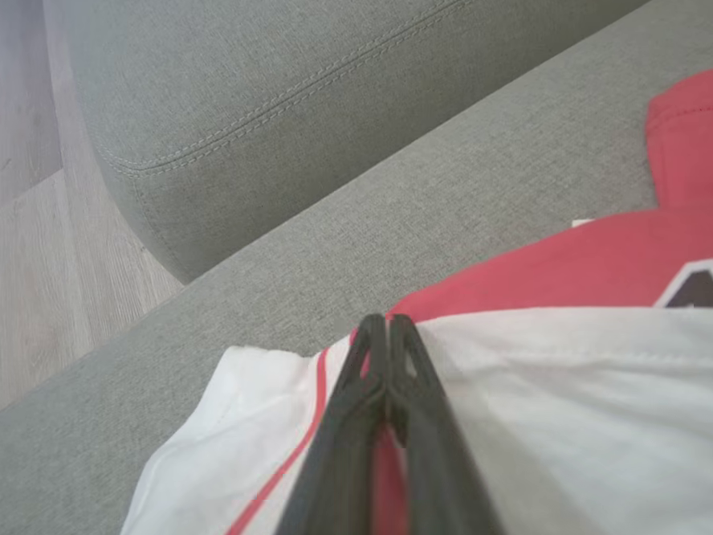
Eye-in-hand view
Input: Pixel [385, 173] is how far from the camera? Use m.
Output: 0.182
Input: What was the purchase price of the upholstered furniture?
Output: The photo cannot show that.
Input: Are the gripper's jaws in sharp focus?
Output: No, the gripper's jaws appear blurred.
Input: Depth reading at the grey sofa at [433, 185]? Use m.
Output: 0.169
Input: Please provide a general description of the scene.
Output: Red and white fabric lies on grey upholstered furniture with visible stitching. The dark jaws of a gripper extend into view from the bottom edge, over the fabric. A pale, wood-look floor is visible on the left side.
